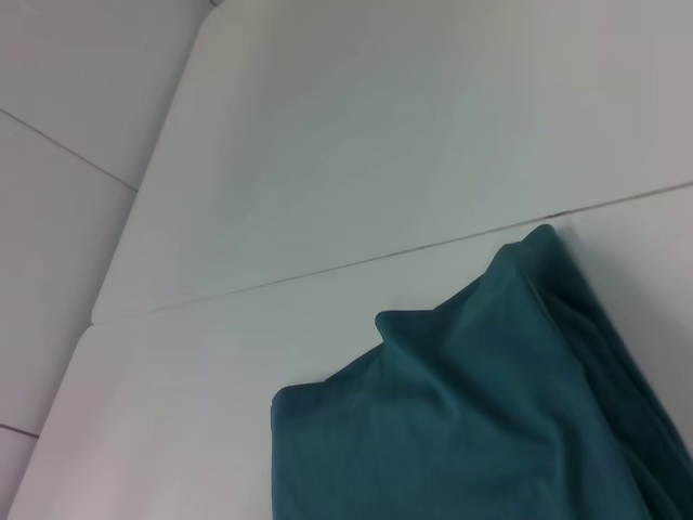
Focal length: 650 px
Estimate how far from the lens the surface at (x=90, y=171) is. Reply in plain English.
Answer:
Estimated at 96 centimeters.
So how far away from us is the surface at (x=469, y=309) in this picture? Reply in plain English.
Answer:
Looks like 43 centimeters.
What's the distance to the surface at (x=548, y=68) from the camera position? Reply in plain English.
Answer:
Looks like 50 centimeters.
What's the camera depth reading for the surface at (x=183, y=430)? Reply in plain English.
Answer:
That's 62 centimeters.
